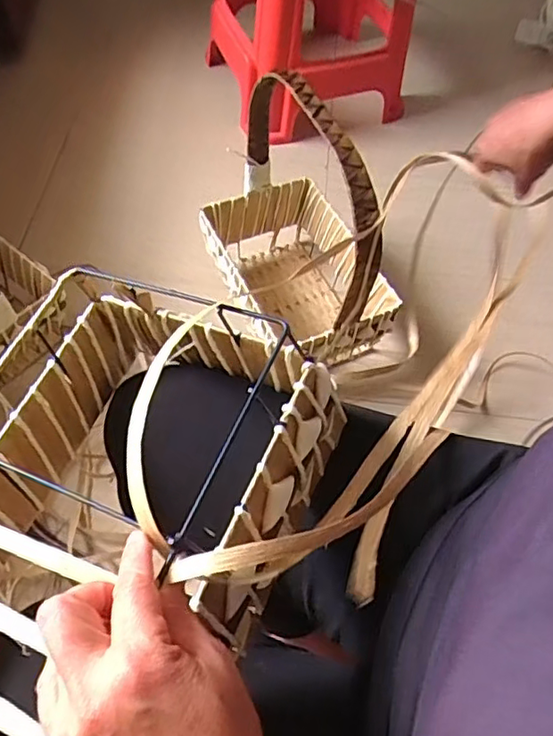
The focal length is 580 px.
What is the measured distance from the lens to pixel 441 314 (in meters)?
1.20

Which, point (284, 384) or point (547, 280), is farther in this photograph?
point (547, 280)

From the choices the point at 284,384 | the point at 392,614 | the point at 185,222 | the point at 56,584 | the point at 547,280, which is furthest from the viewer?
the point at 185,222

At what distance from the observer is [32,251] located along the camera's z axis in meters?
1.79

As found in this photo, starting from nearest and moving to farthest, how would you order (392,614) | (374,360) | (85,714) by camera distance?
(85,714)
(392,614)
(374,360)

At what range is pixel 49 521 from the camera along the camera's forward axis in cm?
89.1

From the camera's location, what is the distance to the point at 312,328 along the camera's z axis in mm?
1148

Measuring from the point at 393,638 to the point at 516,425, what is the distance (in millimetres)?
745

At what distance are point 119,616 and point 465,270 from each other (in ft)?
3.75

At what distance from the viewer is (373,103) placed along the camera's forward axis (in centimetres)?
145.3

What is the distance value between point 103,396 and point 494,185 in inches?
18.38

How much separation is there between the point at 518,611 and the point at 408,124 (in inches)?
62.46

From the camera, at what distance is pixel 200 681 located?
24.6 centimetres

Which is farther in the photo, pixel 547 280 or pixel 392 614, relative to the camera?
pixel 547 280

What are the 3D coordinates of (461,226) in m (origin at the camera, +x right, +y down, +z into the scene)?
(0.370, -0.283, 1.167)

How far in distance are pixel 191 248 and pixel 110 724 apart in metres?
1.40

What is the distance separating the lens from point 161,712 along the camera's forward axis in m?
0.23

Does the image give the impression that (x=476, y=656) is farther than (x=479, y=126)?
No

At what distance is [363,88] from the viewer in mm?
1433

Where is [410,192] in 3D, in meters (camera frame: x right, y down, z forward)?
(0.280, -0.366, 1.216)

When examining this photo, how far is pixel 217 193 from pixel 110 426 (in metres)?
1.02

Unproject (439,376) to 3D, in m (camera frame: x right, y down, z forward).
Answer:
(0.158, 0.008, 0.566)

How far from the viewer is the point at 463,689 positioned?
24.0 centimetres
